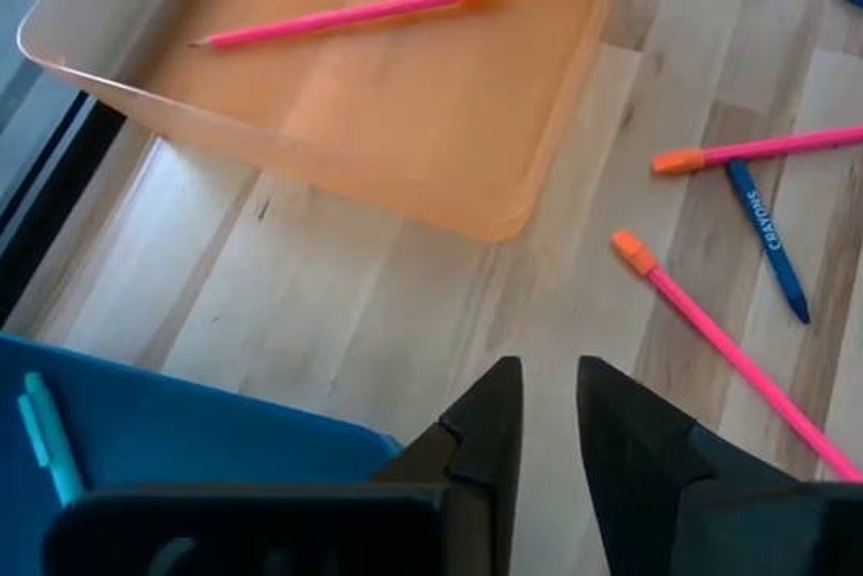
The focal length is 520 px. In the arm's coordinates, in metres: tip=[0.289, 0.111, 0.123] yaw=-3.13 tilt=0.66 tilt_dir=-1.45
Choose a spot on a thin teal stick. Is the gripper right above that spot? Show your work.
Thin teal stick: pixel (51, 434)
Spot straight below the gripper: (558, 421)
Error right in the image ~ -0.238 m
Error up in the image ~ -0.004 m
Image right, in the arm's axes = (cos(yaw), sin(yaw)) = (cos(-3.13), sin(-3.13)) = (-1.000, -0.012)
Image up, in the arm's axes = (-sin(yaw), cos(yaw)) = (0.012, -1.000)
Move = error right * image right + error up * image up = -0.238 * (-1.000, -0.012) + (-0.004) * (0.012, -1.000) = (0.238, 0.007) m
Goal = tip + move = (0.289, 0.111) + (0.238, 0.007) = (0.527, 0.118) m
Distance to move = sqrt(0.238**2 + 0.007**2) = 0.238 m
Lined up (within 0.02 m)? 0.238 >= 0.02, so no
